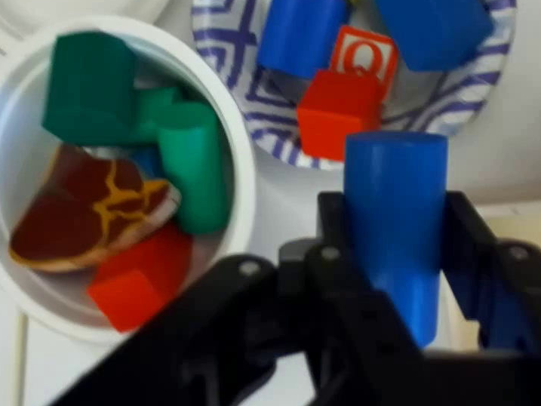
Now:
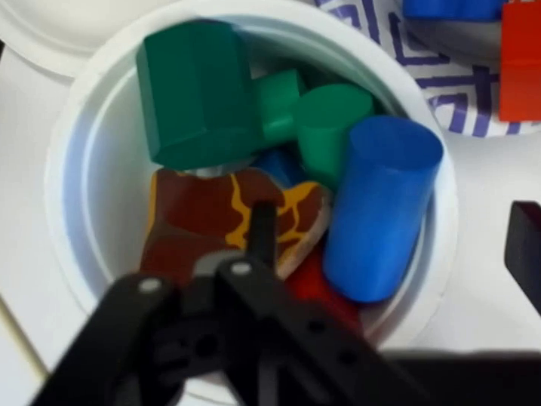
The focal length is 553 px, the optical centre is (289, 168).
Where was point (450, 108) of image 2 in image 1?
[274, 138]
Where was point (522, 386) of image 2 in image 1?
on the gripper
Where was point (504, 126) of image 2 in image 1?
[308, 159]
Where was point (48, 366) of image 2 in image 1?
out of view
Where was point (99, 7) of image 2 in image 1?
[52, 10]
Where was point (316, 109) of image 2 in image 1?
[174, 116]
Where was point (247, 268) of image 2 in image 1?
on the gripper
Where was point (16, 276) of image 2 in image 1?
out of view
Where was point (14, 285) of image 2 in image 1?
out of view
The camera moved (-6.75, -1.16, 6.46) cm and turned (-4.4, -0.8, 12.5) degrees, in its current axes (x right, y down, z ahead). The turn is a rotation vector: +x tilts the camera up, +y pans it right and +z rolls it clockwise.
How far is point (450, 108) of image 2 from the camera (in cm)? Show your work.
In image 1: (274, 138)
Lens distortion: small
Without the rotation = (274, 138) rotated by (4.4, 0.8, -12.5) degrees = (271, 99)
Shift in x = 271 - 450 = -179 px
Pixels from centre = 271 - 289 = -18 px
Depth = (focal length × move right - pixels from centre × move ahead) / shift = (553 × (-6.75) - (-18) × 6.46) / (-179) = (-3732.75 - (-116.28)) / (-179) = -3616.47 / (-179) = 20.2 cm
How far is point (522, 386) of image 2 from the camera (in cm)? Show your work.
In image 1: it moves with the camera, so can't triangulate
Depth by eye ≈ 8.9 cm
